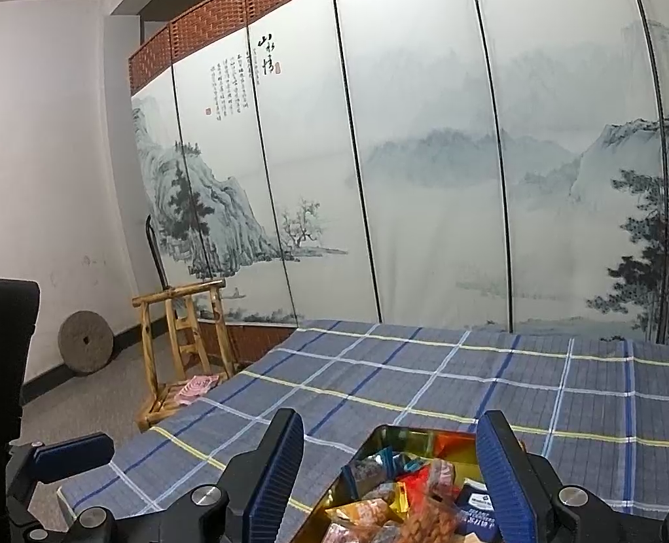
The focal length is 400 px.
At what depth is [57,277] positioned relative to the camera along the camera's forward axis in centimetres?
268.1

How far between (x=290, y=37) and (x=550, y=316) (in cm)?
143.5

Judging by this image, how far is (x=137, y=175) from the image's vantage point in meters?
3.206

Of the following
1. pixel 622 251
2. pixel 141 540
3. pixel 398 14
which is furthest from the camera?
pixel 398 14

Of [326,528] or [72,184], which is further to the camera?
[72,184]

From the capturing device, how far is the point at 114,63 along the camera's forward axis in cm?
288.3

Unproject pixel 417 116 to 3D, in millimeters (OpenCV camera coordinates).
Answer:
(257, -513, 1238)

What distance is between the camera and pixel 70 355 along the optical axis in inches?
104.01

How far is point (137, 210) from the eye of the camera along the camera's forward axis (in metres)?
3.215

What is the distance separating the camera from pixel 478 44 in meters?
1.047

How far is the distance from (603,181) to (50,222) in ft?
11.360

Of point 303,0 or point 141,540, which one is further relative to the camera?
point 303,0

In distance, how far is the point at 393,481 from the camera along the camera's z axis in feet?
1.316

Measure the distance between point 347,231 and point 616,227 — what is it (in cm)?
95.1

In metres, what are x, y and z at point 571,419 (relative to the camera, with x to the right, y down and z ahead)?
(0.312, 0.193, 0.441)

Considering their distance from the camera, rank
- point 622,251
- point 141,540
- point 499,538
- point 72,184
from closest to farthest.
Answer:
1. point 141,540
2. point 499,538
3. point 622,251
4. point 72,184

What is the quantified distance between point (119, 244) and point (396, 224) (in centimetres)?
269.3

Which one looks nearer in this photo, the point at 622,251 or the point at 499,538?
the point at 499,538

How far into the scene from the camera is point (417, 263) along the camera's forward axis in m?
1.386

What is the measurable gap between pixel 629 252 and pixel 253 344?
178.6cm

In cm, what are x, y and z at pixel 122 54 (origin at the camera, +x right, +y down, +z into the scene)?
(-198.5, -200.6, 293.4)

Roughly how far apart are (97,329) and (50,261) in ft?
2.231

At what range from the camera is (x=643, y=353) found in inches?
21.19
